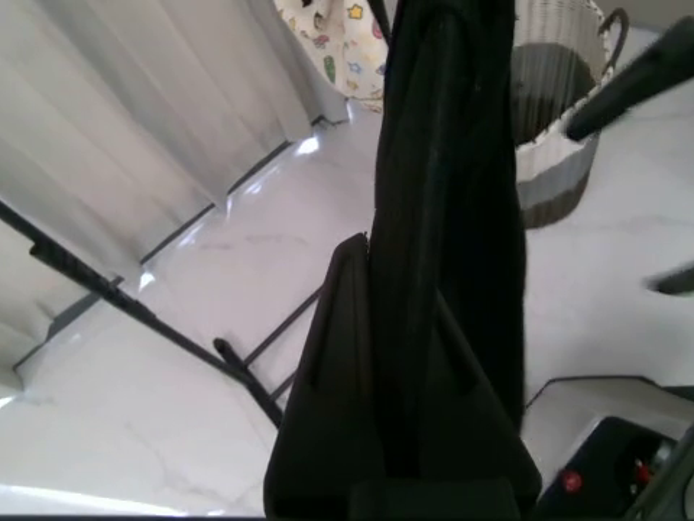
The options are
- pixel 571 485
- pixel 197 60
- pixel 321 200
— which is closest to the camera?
pixel 571 485

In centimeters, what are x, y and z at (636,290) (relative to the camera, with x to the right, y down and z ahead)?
(70.2, 7.2, 115.8)

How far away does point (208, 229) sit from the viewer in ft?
5.525

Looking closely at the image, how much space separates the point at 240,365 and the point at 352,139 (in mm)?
890

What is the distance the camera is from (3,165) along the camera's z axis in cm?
119.6

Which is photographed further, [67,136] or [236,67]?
[236,67]

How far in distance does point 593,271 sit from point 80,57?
4.588 feet

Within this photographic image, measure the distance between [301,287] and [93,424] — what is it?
2.456 feet

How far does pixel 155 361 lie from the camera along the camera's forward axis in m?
1.444

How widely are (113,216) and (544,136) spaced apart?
131.3cm

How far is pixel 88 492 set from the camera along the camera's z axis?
1.266 meters

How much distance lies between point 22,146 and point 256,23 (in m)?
0.748

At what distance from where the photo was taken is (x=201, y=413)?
1.304 meters

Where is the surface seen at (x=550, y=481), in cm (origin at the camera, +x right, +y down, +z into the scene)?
(33.2, 36.2, 77.7)

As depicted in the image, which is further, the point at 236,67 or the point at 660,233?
the point at 236,67

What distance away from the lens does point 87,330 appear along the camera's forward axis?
1585 mm

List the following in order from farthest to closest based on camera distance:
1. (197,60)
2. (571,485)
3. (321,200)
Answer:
(321,200)
(197,60)
(571,485)

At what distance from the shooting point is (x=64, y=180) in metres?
1.348

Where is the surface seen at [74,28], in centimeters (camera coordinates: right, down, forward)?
(-65.8, -56.1, 111.0)

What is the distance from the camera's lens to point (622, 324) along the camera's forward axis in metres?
1.130

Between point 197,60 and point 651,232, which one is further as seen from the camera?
point 197,60

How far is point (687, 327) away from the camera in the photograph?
3.553 feet

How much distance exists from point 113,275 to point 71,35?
77.2 centimetres
